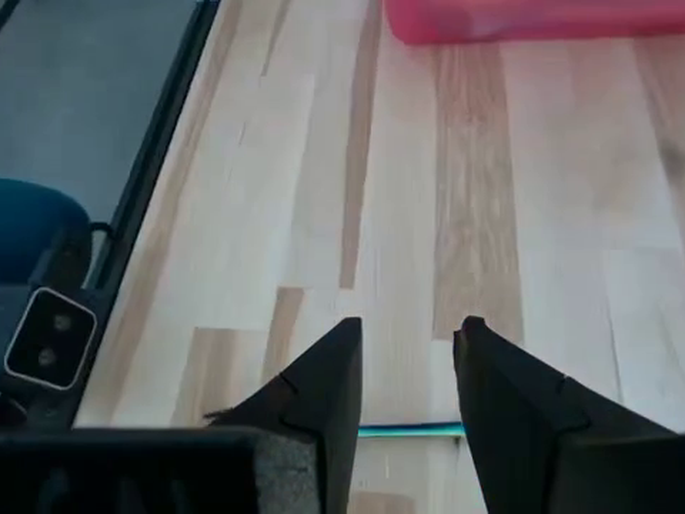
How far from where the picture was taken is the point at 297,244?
0.914 feet

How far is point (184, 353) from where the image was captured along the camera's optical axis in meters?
0.255

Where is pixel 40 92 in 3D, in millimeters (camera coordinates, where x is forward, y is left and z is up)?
(1477, 944, 516)

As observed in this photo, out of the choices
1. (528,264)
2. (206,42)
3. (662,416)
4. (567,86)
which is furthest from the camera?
(206,42)

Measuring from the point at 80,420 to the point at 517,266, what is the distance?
0.246m

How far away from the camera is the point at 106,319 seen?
0.268 meters

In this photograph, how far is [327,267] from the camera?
269 mm

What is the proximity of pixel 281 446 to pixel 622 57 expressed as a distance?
374mm

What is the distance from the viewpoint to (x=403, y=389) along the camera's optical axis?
231 mm

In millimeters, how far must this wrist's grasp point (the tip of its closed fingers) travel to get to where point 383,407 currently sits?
131

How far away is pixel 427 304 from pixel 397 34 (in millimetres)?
215

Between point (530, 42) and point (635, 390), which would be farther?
point (530, 42)

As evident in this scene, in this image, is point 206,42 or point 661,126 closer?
point 661,126

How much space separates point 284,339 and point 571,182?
0.192 metres

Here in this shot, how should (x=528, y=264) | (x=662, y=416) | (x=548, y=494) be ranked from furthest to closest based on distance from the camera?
(x=528, y=264)
(x=662, y=416)
(x=548, y=494)

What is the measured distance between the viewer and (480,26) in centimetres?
32.3

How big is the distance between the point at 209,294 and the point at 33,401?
0.102 meters

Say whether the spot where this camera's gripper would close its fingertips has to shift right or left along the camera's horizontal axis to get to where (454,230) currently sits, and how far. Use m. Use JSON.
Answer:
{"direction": "right", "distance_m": 0.051}

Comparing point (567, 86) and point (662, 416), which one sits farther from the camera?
point (567, 86)

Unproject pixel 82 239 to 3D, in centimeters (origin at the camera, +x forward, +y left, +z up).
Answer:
(27.3, 15.1, 1.0)

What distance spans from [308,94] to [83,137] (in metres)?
1.251

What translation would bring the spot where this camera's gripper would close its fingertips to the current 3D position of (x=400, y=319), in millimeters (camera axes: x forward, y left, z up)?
(139, -16, -14)

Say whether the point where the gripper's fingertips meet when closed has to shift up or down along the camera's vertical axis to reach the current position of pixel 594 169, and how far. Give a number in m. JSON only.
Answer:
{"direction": "up", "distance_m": 0.072}

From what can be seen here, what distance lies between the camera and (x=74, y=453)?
36 millimetres

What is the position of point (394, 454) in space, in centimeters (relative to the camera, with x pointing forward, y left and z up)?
(21.7, -2.5, -9.4)

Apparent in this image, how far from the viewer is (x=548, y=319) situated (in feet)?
0.777

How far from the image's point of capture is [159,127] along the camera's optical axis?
1.119 feet
